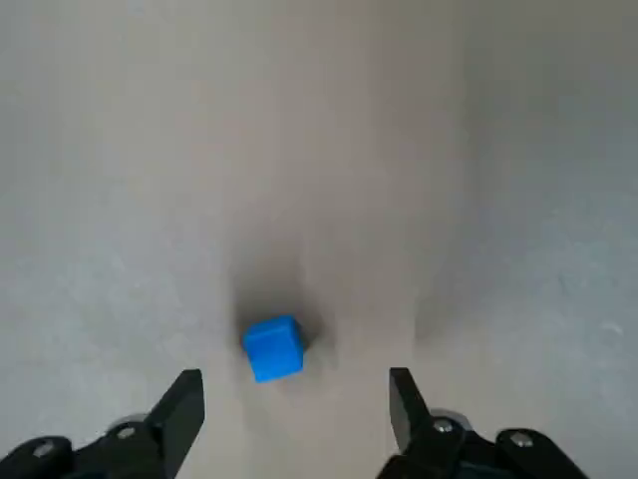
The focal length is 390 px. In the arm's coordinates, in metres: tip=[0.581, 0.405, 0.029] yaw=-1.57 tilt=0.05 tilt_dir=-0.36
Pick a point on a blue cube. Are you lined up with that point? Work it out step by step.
Blue cube: at (273, 346)
Spot straight below the gripper: (299, 370)
Offset right in the picture ≈ -0.011 m
Offset up in the picture ≈ 0.011 m
Picture right, in the arm's axes = (cos(yaw), sin(yaw)) = (cos(-1.57), sin(-1.57)) = (0.001, -1.000)
Picture up, in the arm's axes = (-sin(yaw), cos(yaw)) = (1.000, 0.001)
Move = offset right · picture right + offset up · picture up = -0.011 · (0.001, -1.000) + 0.011 · (1.000, 0.001) = (0.011, 0.011) m
Goal = tip + move = (0.581, 0.405) + (0.011, 0.011) = (0.592, 0.416) m
Length of the move = √(0.011² + 0.011²) = 0.016 m
Lined up (within 0.02 m)? 0.016 < 0.02, so yes
